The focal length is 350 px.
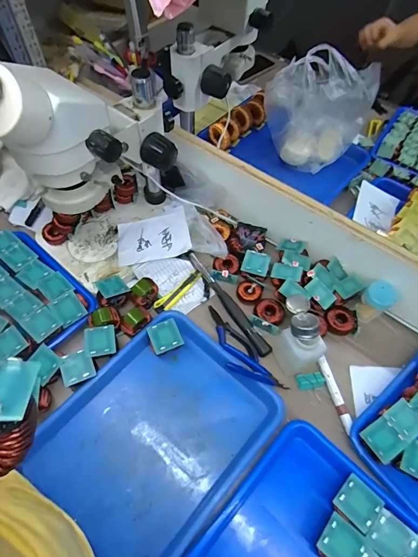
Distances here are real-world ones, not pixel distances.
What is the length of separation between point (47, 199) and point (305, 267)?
428 millimetres

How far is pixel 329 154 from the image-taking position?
763 millimetres

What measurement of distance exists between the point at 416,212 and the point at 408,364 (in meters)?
0.314

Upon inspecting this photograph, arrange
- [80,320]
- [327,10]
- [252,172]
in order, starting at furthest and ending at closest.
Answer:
[327,10] → [252,172] → [80,320]

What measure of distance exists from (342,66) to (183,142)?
13.05 inches

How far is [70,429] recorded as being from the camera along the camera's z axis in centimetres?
49.7

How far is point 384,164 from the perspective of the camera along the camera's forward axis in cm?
79.6

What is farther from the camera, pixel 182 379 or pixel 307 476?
pixel 182 379

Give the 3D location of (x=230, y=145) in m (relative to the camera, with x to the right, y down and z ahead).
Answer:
(0.048, -0.298, 0.779)

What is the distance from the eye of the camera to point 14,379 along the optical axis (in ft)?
0.568

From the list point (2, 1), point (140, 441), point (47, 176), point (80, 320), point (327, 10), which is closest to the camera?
point (47, 176)

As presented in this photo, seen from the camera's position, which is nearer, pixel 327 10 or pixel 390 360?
pixel 390 360

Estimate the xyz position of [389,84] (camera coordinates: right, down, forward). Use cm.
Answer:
(63.3, -68.0, 121.5)

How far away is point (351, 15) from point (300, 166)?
1.590 meters

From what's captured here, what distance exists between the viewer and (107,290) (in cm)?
56.9

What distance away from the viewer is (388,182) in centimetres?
77.9

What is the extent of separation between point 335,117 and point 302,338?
0.507m

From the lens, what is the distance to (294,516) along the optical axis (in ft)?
1.503

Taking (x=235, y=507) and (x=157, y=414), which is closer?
(x=235, y=507)

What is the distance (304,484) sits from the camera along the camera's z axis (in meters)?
0.477

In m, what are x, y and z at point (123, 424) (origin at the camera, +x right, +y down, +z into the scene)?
(-0.126, 0.216, 0.512)

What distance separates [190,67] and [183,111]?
8.6cm

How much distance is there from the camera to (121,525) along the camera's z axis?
0.447m
